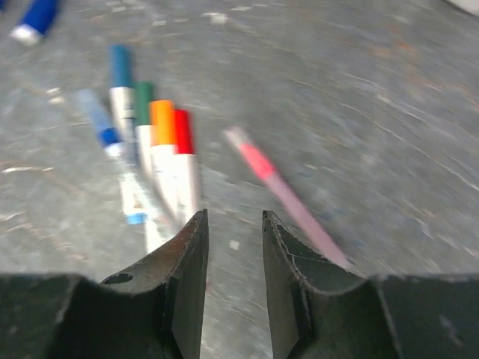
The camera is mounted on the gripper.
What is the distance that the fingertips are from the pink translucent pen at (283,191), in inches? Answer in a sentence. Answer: That's about 2.9 inches.
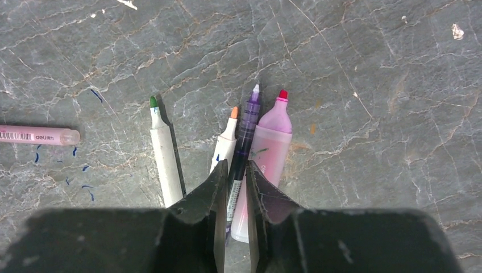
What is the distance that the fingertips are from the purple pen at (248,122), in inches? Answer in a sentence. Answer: That's about 1.1 inches.
